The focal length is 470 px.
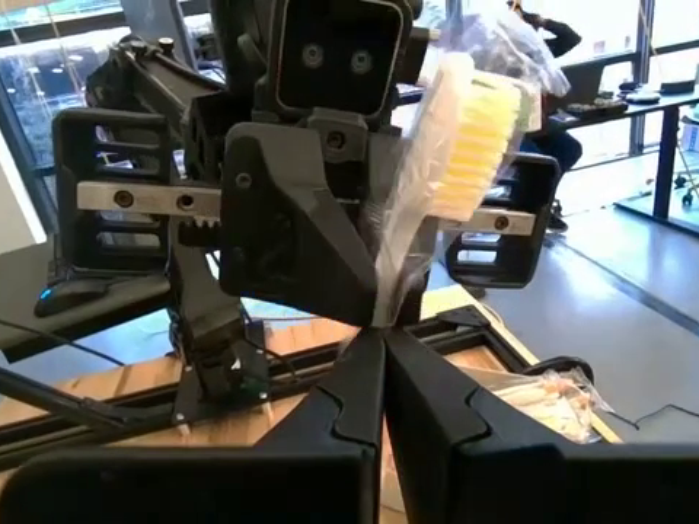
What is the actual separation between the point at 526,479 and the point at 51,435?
28.19 inches

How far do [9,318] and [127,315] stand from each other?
0.675 feet

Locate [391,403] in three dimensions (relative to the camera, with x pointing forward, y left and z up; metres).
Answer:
(0.089, -0.008, -0.027)

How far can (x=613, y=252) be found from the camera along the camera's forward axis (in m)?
2.704

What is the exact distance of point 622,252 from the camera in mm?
2687

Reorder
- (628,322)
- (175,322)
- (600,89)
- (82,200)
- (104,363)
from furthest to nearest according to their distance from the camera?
(600,89)
(628,322)
(104,363)
(175,322)
(82,200)

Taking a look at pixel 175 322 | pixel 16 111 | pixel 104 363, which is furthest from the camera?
pixel 16 111

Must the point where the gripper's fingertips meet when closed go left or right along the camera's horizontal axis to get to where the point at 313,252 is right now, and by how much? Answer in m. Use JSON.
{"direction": "left", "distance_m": 0.019}

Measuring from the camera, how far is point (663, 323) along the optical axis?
2042 millimetres

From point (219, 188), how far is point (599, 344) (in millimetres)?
2160

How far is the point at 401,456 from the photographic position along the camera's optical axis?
85 mm

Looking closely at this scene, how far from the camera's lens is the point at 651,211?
119.03 inches

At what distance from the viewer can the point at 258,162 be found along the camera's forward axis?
0.147 m

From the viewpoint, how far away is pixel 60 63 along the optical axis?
118.61 inches

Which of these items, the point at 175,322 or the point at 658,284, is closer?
the point at 175,322

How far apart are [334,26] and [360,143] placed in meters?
0.043

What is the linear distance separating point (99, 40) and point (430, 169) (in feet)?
11.953

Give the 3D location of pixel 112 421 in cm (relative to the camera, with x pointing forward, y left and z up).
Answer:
(59.0, 29.9, -20.2)

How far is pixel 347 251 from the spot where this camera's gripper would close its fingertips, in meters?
0.024

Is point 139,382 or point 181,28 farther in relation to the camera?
point 181,28

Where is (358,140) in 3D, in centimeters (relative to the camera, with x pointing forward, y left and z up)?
(17.8, -0.4, 4.6)

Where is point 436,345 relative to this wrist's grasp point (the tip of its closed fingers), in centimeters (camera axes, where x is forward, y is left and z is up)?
(54.5, -11.0, -9.7)

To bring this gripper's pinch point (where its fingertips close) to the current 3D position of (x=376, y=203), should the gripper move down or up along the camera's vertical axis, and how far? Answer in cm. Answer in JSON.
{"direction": "up", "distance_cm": 3.7}

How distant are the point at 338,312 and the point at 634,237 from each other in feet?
10.542

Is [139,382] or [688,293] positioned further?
[688,293]

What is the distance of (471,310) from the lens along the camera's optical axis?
712 mm

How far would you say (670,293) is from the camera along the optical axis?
2.227m
